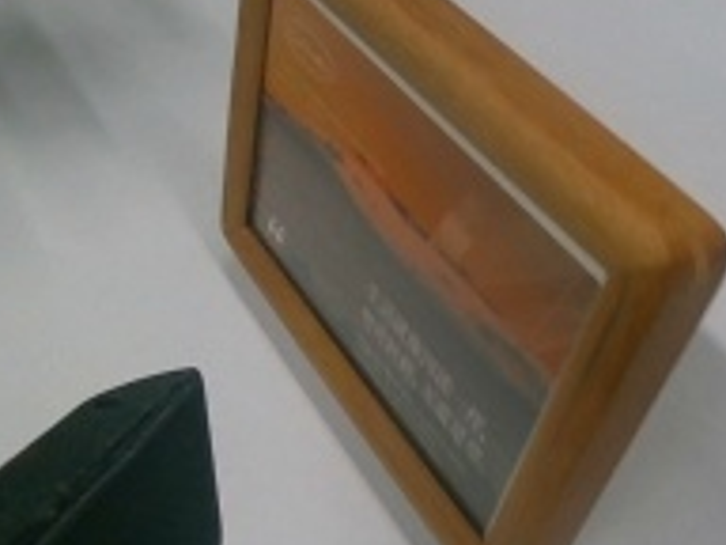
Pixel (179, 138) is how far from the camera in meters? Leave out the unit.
0.361

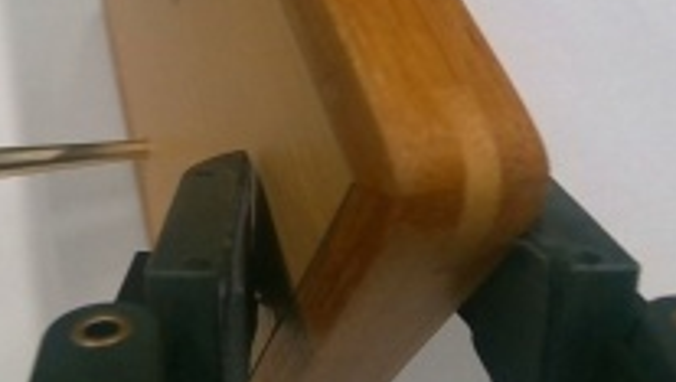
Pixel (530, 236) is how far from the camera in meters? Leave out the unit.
0.078

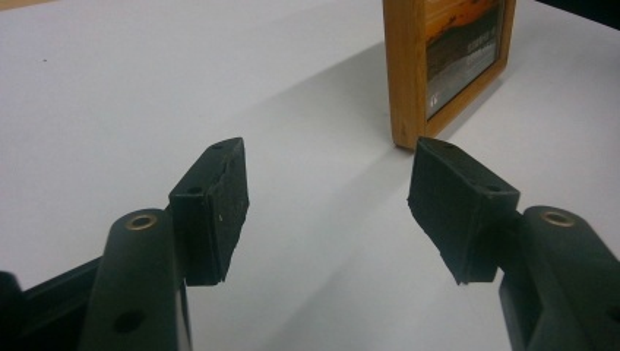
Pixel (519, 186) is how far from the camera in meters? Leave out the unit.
0.209

